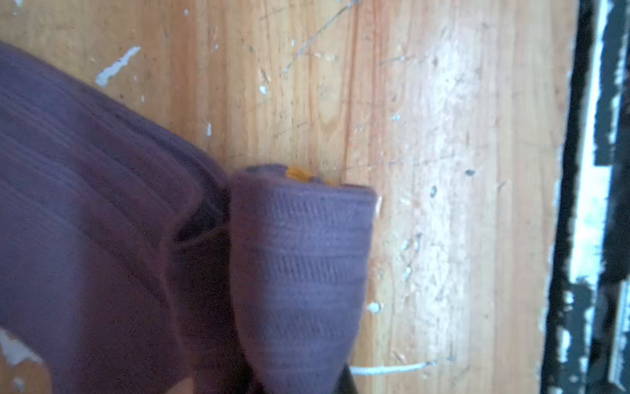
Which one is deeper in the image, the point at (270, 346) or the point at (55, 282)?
the point at (55, 282)
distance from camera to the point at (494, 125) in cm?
approximately 10.3 cm
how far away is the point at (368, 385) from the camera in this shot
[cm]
approximately 11.5 cm
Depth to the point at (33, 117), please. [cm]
approximately 10.2 cm
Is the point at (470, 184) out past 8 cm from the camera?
yes
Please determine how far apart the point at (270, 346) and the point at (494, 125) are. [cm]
approximately 9.1 cm
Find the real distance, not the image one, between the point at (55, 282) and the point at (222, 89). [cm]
approximately 8.8 cm
